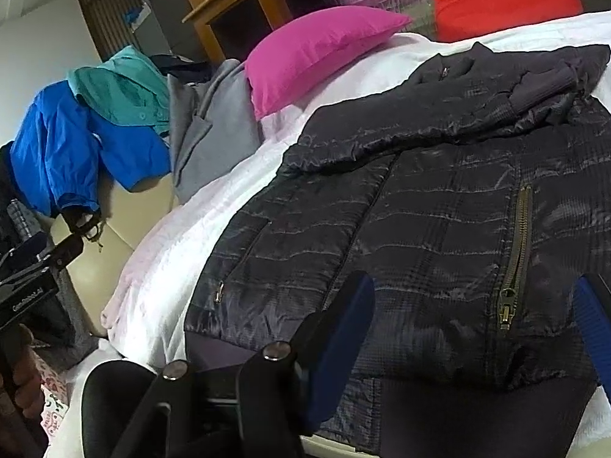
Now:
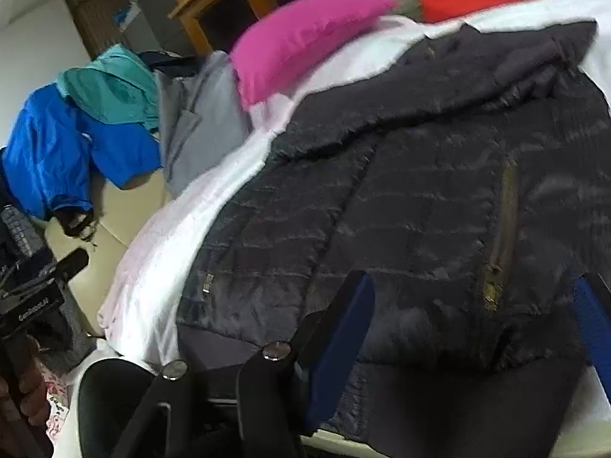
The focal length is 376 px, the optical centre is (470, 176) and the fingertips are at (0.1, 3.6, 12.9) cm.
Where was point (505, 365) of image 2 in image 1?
[518, 383]
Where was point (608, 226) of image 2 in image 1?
out of view
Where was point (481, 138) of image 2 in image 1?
[496, 161]
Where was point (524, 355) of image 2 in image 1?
[536, 374]
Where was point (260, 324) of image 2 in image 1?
[272, 336]
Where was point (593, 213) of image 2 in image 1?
[606, 240]
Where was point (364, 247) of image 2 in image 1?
[379, 264]
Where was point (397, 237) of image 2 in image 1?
[413, 256]
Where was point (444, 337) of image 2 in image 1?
[459, 356]
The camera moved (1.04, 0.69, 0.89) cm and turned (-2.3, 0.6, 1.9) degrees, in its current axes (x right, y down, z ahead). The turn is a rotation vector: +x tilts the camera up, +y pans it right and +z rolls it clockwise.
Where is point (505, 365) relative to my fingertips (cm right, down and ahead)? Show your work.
Same point in image 1: (518, 383)
Lens distortion: too large to triangulate
Estimated depth ~ 20.3 cm
Right of the camera ~ 2.0 cm
Down from the camera ~ 11.2 cm
Offset = (right, down, depth) - fingertips = (2.0, 11.2, 20.3) - (0.1, 3.6, 12.9) = (1.9, 7.6, 7.4) cm
Between the fingers? no
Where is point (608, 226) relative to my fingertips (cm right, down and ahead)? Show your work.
Same point in image 1: out of view, so can't triangulate
Estimated depth ~ 23.4 cm
Right of the camera ~ 9.0 cm
Down from the camera ~ 3.3 cm
Offset = (right, down, depth) - fingertips = (9.0, 3.3, 23.4) - (0.1, 3.6, 12.9) = (8.9, -0.3, 10.5) cm
Between the fingers? no
